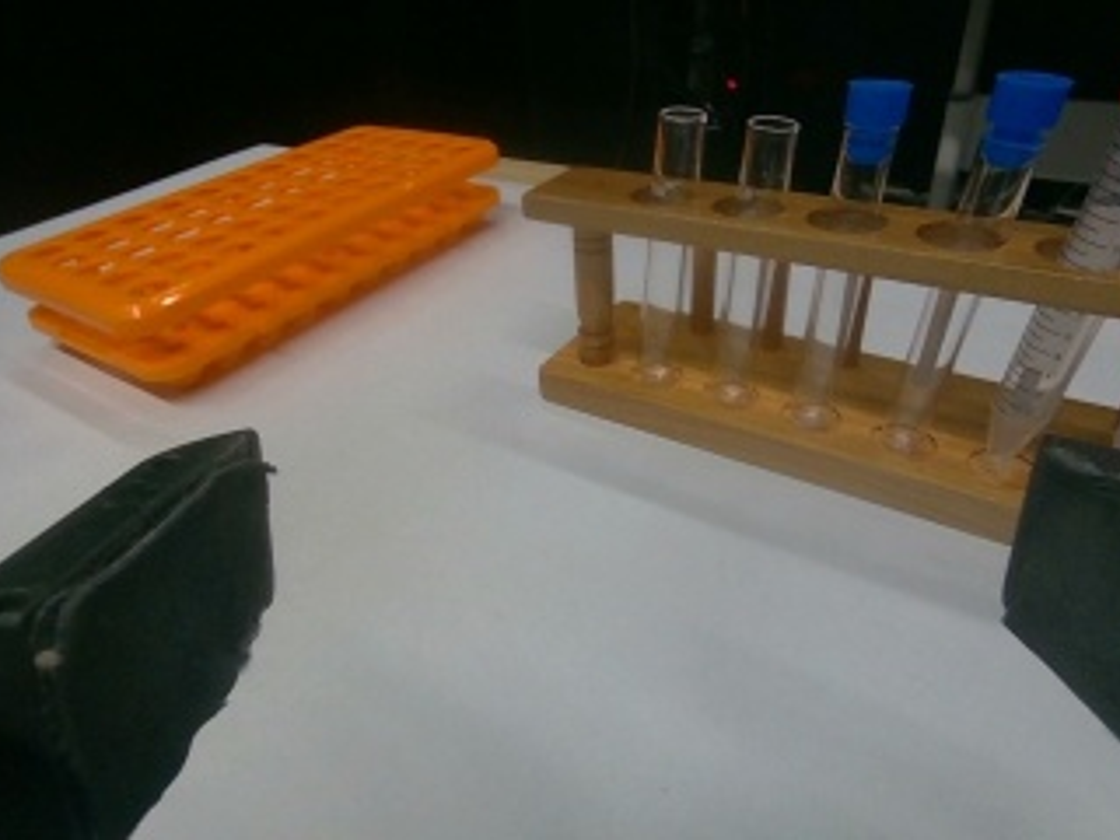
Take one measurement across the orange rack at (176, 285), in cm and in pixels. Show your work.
True span ≈ 23.5 cm
Edges: (55, 336), (469, 185)
Apparent span = sqrt((469 - 55)^2 + (336 - 185)^2) = 441 px
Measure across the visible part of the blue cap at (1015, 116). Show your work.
True span ≈ 1.5 cm
Edges: (988, 109), (1051, 127)
Apparent span = sqrt((1051 - 988)^2 + (127 - 109)^2) = 66 px
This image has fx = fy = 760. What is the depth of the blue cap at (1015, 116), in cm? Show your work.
Distance = focal length * true span / apparent span = 760 * 1.5 / 66 = 17.3 cm
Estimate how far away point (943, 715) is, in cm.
18.5
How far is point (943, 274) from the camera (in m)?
0.198
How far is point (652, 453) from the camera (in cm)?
27.6
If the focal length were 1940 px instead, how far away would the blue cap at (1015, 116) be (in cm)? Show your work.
Distance = focal length * true span / apparent span = 1940 * 1.5 / 66 = 44.1 cm
